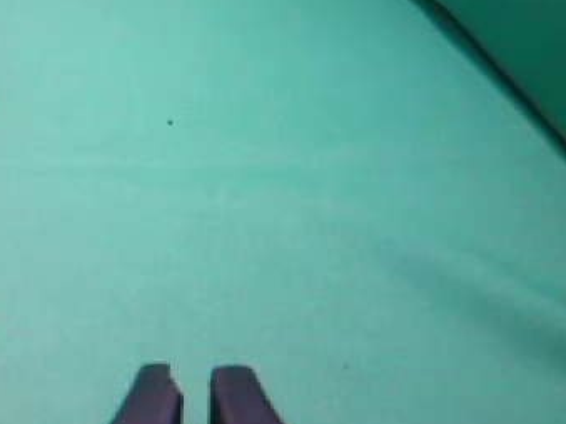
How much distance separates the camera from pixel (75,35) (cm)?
46.6cm.

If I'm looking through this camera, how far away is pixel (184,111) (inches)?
16.4in.

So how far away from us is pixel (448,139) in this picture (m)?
0.422m.

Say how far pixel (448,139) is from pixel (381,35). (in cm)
11.1cm.

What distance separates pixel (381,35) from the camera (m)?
0.504m.

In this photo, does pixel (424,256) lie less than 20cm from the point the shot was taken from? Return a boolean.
False

